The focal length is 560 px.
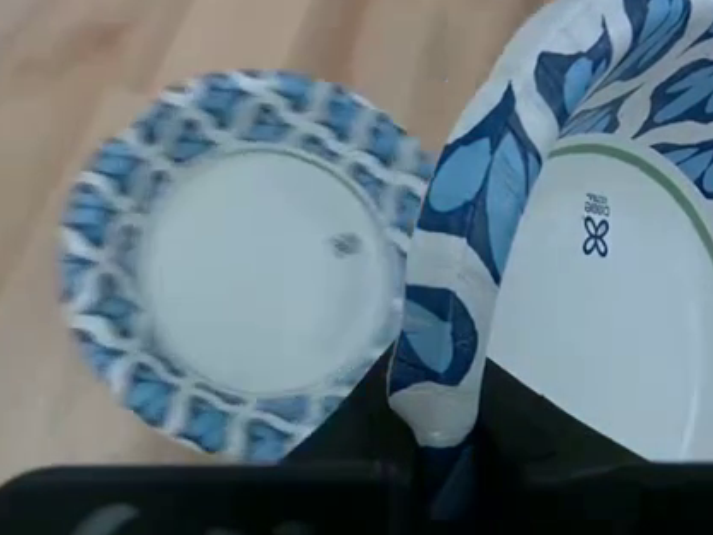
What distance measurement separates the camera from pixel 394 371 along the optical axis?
7.6 centimetres

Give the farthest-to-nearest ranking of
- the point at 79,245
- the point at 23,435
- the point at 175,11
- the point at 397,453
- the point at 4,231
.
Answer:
1. the point at 175,11
2. the point at 4,231
3. the point at 23,435
4. the point at 79,245
5. the point at 397,453

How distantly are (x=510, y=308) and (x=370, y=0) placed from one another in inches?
12.76

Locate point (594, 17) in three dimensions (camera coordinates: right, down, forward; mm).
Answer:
(39, -41, 89)

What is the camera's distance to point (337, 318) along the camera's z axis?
28.2cm

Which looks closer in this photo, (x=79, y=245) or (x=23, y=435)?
(x=79, y=245)

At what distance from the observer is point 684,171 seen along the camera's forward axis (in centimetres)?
14.9

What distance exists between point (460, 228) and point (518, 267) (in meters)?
0.065

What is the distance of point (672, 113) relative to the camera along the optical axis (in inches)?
5.39

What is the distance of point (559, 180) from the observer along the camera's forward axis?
138mm

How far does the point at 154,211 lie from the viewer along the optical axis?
0.853 feet

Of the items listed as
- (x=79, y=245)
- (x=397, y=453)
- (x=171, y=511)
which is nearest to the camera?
(x=171, y=511)

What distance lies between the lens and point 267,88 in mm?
264

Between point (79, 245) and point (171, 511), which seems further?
point (79, 245)

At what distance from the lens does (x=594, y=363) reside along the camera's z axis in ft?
0.465

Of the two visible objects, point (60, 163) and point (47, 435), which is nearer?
point (47, 435)

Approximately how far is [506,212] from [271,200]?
228mm

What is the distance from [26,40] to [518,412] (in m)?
0.365

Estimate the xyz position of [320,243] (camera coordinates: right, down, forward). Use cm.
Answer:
(-1.9, -1.3, 29.5)

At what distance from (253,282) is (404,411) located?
0.218 meters

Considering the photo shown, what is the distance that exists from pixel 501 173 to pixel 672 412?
11.0 centimetres

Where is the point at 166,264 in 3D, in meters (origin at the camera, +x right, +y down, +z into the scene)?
(-0.089, -0.002, 0.263)

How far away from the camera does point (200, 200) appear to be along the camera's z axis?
28.0cm
